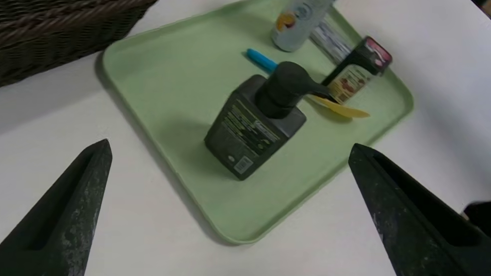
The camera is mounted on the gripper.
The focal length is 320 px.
The z-distance from the camera to the black bottle is 0.262 metres.
From the image, the width of the black bottle is estimated at 0.059 metres.
